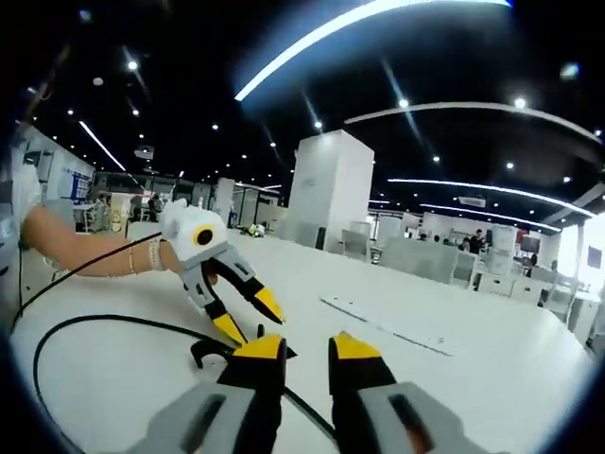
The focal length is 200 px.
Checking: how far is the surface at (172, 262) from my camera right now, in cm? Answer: 24.8 cm
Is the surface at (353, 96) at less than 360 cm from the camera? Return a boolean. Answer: True
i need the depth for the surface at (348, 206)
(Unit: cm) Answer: 326.6 cm
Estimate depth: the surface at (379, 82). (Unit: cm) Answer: 193.7 cm
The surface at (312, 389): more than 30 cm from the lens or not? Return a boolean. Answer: False
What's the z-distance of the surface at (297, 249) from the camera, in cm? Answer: 116.2 cm
